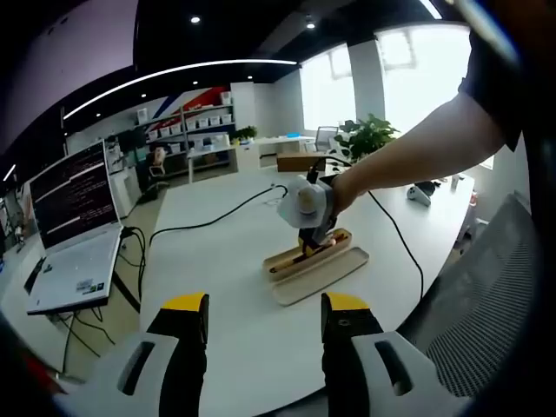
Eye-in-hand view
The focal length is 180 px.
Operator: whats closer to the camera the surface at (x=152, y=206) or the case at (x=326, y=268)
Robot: case at (x=326, y=268)
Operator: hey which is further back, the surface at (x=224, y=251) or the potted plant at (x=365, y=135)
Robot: potted plant at (x=365, y=135)
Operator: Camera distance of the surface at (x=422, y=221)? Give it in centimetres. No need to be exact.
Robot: 47
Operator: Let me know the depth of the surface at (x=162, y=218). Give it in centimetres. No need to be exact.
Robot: 68
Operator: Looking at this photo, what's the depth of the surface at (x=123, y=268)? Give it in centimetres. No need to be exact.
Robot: 158
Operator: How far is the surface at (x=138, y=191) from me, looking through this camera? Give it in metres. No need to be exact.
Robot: 3.48
